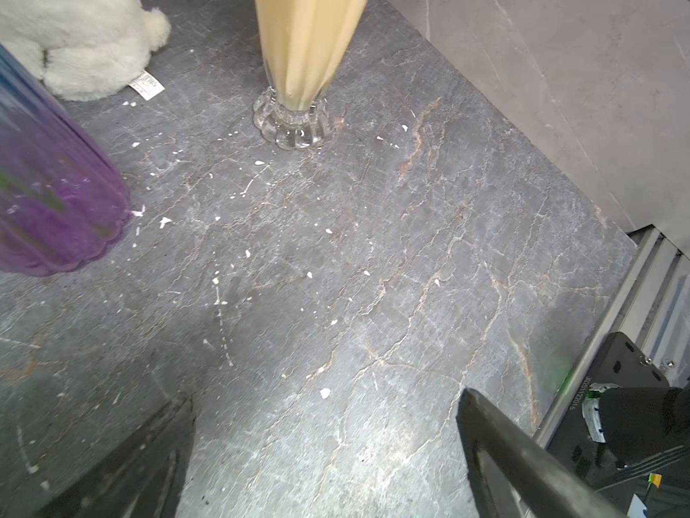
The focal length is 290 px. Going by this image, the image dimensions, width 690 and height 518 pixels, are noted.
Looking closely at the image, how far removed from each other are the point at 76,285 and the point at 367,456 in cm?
26.6

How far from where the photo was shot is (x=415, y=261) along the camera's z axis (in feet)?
1.040

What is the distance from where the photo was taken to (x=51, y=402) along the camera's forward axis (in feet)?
0.627

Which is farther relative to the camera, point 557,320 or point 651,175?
point 651,175

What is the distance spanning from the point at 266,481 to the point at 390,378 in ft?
0.398

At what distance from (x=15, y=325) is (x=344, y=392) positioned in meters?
0.254

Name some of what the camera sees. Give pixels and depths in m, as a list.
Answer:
- purple vase [17,192]: 0.160 m
- white plush toy [83,45]: 0.248 m

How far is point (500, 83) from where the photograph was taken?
494 mm

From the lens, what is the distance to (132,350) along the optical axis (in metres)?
0.216

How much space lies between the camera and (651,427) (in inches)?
9.86

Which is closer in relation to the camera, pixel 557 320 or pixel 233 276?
pixel 233 276

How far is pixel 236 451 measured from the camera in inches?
8.35

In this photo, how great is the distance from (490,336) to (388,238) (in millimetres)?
139

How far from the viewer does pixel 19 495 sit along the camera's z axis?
0.172m

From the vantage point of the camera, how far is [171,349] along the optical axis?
8.79 inches

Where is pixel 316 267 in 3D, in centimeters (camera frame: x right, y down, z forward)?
(-2.9, 0.7, 28.3)

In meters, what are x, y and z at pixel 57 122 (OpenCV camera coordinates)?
(-0.178, -0.079, 0.164)

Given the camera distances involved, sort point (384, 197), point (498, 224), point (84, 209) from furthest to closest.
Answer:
1. point (498, 224)
2. point (384, 197)
3. point (84, 209)
